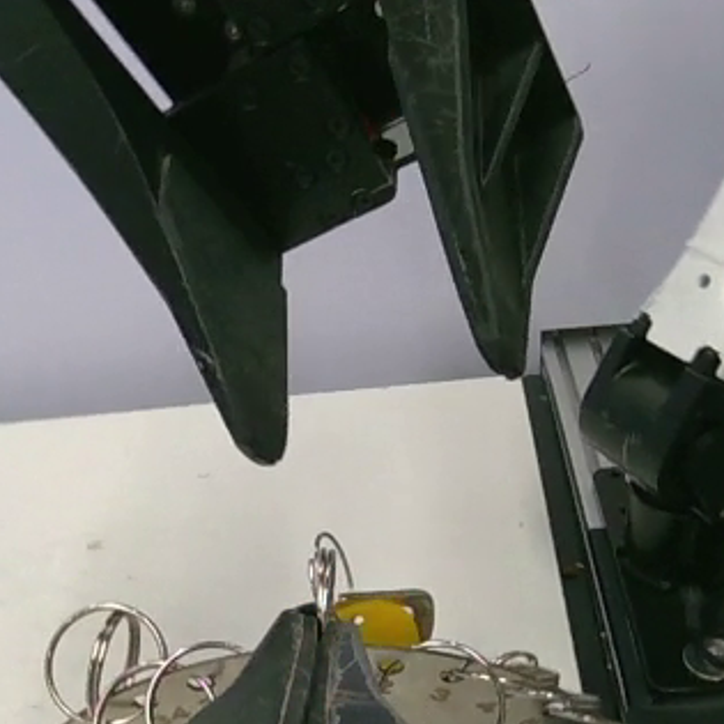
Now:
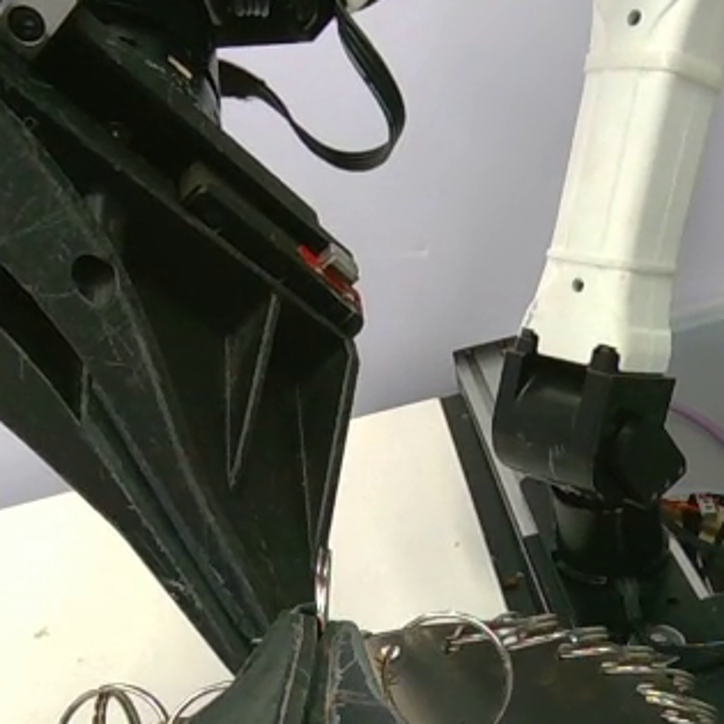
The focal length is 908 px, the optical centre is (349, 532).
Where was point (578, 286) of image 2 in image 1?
[703, 282]
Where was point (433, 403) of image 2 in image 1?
[513, 379]
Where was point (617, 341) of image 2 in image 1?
[722, 347]
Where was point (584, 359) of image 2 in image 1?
[687, 357]
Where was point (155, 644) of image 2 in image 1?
[203, 577]
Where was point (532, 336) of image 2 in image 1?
[646, 321]
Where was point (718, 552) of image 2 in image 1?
out of view
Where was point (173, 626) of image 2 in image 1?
[227, 560]
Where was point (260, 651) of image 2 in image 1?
on the gripper
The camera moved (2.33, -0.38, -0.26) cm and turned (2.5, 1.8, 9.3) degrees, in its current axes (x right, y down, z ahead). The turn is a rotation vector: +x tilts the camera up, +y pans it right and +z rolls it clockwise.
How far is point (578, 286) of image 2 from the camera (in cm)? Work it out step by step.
Match in image 1: (703, 282)
Lens distortion: small
Without the rotation = (703, 282) rotated by (-2.5, -1.8, -9.3) degrees = (626, 276)
Shift in x = 626 - 578 = 48 px
Pixels from centre = 626 - 349 = 277 px
Depth = (focal length × move right - pixels from centre × move ahead) / shift = (908 × 2.33 - 277 × (-0.26)) / 48 = (2115.64 - (-72.02)) / 48 = 2187.66 / 48 = 45.6 cm
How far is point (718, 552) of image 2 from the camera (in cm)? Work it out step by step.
Match in image 1: out of view, so can't triangulate
Depth by eye ≈ 53.0 cm
